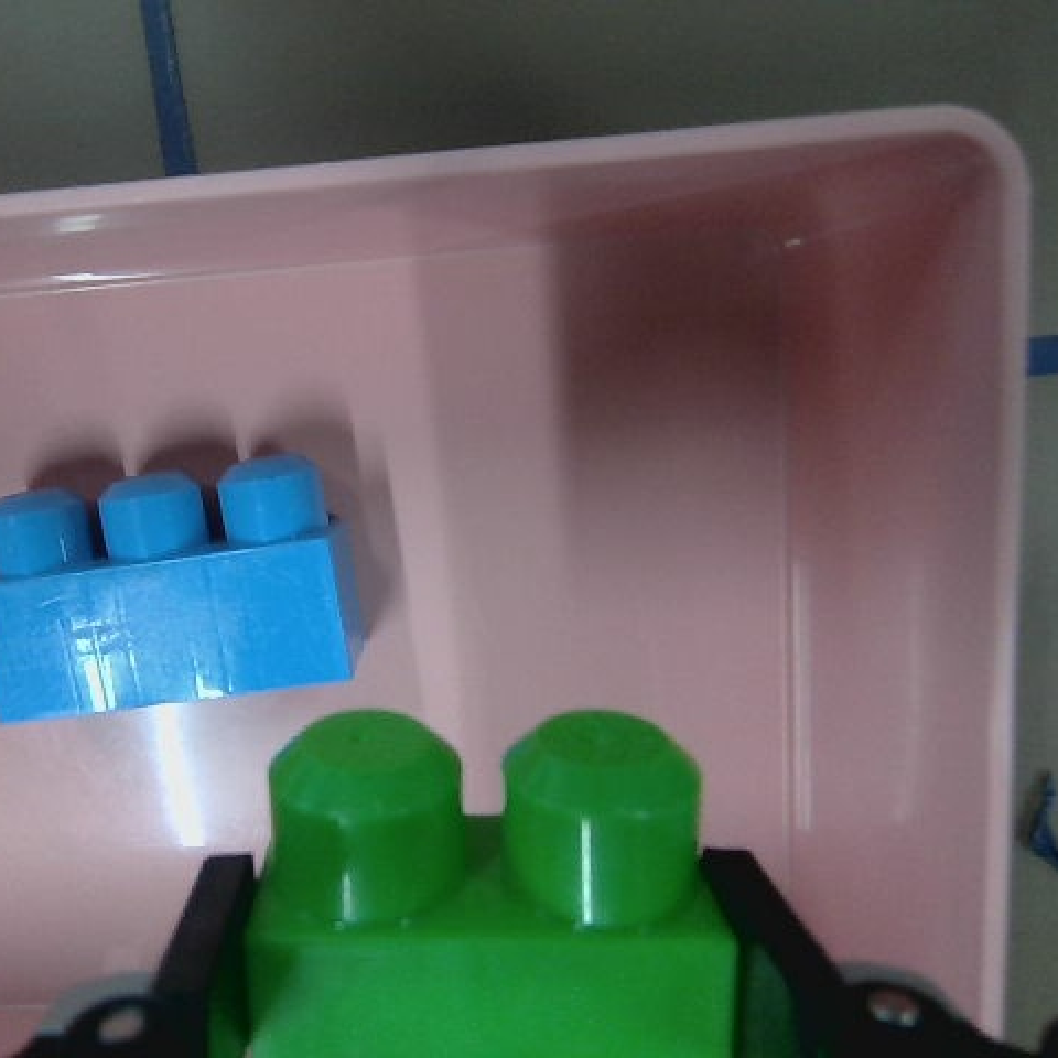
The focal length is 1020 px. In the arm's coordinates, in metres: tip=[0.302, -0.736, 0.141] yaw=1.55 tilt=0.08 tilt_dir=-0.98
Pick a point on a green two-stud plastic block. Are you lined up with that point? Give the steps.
Green two-stud plastic block: at (549, 931)
Where the gripper would land: (475, 900)
Gap right in the picture ~ 0.009 m
Gap up in the picture ~ 0.013 m (measured parallel to the ground, though from here the point appears below the landing spot)
Picture right, in the arm's axes = (cos(yaw), sin(yaw)) = (cos(1.55), sin(1.55)) = (0.021, 1.000)
Picture up, in the arm's axes = (-sin(yaw), cos(yaw)) = (-1.000, 0.021)
Move = gap right * picture right + gap up * picture up = 0.009 * (0.021, 1.000) + 0.013 * (-1.000, 0.021) = (-0.013, 0.009) m
New position = tip + move = (0.302, -0.736) + (-0.013, 0.009) = (0.289, -0.727) m
Length of the move = sqrt((-0.013)**2 + 0.009**2) = 0.016 m
Lined up (within 0.02 m)? 0.016 < 0.02, so yes
